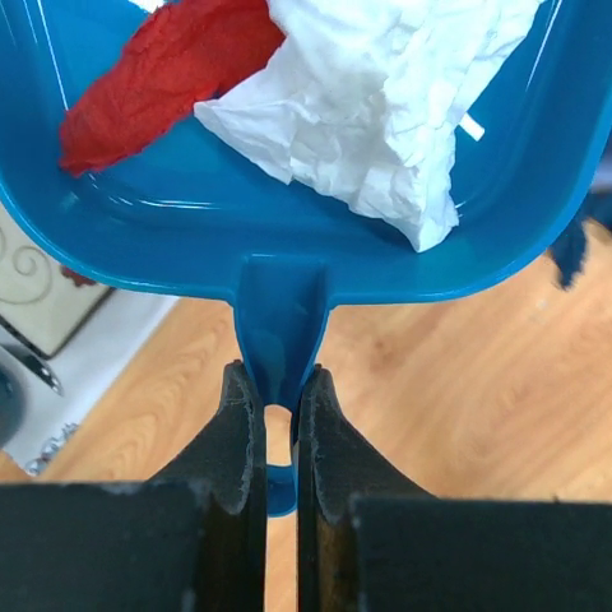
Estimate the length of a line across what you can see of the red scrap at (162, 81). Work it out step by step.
Actual span ~ 1.8 cm
Edges: (132, 37), (185, 115)
Apparent span = sqrt((185 - 132)**2 + (115 - 37)**2) = 94 px
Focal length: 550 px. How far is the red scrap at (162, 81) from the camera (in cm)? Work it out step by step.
Depth = focal length * actual span / apparent span = 550 * 1.8 / 94 = 10.5 cm
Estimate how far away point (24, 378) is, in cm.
46.7
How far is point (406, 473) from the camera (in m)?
0.45
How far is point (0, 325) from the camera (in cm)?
46.1
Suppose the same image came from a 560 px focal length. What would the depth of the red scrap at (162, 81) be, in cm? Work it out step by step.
Depth = focal length * actual span / apparent span = 560 * 1.8 / 94 = 10.7 cm
